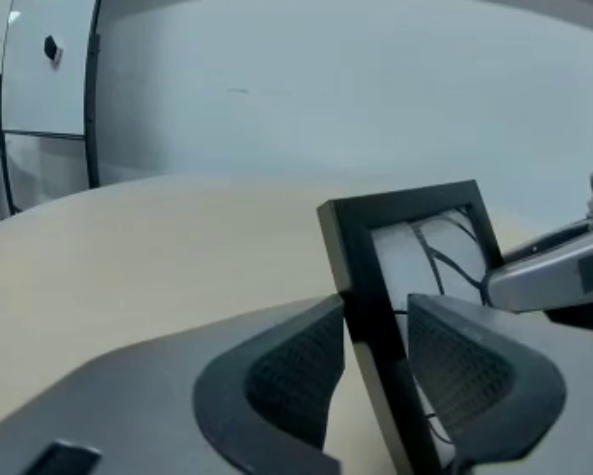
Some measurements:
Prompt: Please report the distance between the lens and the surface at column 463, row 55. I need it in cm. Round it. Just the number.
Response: 49

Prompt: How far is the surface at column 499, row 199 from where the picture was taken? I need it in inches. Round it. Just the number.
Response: 24

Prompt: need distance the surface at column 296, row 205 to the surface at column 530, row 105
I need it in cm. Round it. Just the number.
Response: 72

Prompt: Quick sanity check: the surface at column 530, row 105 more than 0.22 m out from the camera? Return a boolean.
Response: true

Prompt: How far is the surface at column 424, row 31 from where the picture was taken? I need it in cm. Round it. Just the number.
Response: 50

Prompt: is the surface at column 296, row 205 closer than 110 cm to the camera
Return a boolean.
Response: true

